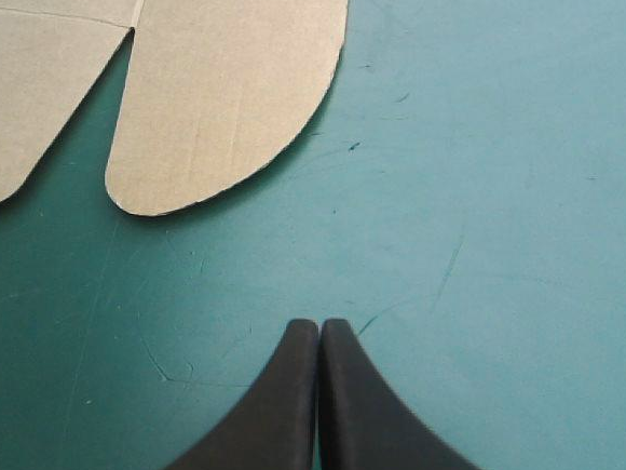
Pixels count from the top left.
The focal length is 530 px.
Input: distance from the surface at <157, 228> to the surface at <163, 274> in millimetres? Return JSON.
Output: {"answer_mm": 20}
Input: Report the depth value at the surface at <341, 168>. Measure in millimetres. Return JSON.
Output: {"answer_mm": 223}
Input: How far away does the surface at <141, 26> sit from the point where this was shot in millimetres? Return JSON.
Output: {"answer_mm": 241}
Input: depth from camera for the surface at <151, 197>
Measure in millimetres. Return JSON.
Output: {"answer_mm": 220}
